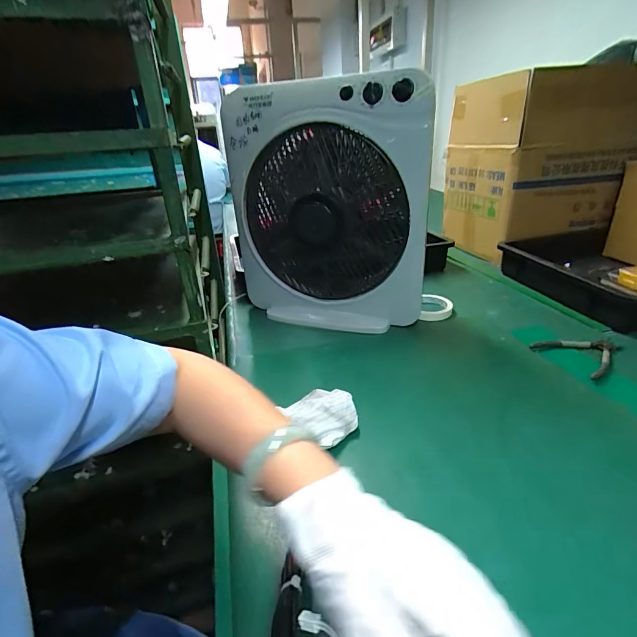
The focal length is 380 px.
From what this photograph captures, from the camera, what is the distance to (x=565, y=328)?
2.267ft

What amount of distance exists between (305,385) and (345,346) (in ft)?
0.37

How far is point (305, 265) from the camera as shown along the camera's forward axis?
2.521ft

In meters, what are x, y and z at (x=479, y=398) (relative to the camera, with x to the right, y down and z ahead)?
(0.232, 0.115, 0.548)

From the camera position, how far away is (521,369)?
0.59m

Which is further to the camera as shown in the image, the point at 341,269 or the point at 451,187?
the point at 451,187

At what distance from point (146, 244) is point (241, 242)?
338mm

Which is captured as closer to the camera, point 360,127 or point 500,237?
point 360,127

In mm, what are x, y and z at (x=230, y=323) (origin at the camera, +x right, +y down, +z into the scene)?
(-186, 10, 804)

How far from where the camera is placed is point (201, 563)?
0.72 meters

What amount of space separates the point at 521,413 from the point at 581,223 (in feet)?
2.35

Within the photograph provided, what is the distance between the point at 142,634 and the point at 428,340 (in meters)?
0.56

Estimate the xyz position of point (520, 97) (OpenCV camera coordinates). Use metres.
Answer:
(0.450, -0.492, 0.848)

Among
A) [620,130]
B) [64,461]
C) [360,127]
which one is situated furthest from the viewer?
[620,130]

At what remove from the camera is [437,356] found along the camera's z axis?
637 millimetres

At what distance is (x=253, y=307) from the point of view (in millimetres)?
834

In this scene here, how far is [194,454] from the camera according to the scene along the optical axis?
2.150ft

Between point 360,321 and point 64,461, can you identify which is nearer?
point 64,461

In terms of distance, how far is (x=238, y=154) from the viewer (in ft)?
2.26

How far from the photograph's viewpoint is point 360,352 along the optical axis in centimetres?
65.4

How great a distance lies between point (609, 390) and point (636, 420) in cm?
6.0

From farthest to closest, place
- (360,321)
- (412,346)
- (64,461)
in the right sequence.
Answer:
(360,321) → (412,346) → (64,461)

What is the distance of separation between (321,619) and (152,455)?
481mm
